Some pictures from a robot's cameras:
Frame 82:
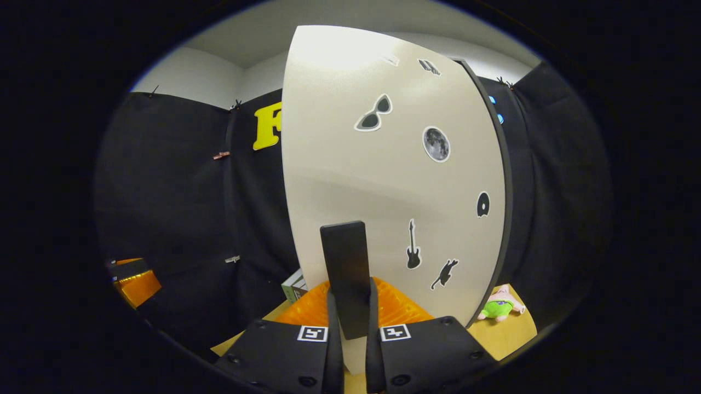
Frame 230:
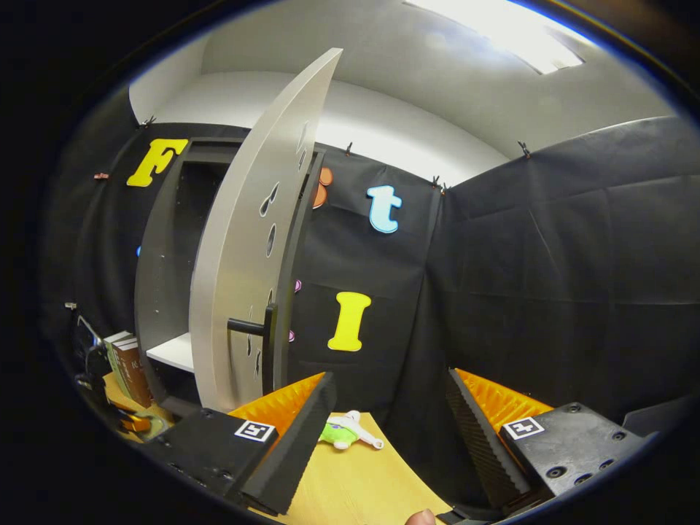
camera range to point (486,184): 37.6 in
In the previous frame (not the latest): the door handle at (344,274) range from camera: 4.3 in
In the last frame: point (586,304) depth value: 16.5 in
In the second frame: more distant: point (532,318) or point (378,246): point (378,246)
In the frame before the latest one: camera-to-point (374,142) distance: 5.3 in
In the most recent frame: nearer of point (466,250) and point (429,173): point (466,250)
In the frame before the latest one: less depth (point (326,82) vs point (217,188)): point (326,82)
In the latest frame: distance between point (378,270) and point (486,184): 29.1 in
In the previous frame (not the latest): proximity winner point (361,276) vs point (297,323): point (297,323)
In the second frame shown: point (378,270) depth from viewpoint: 44.7 in
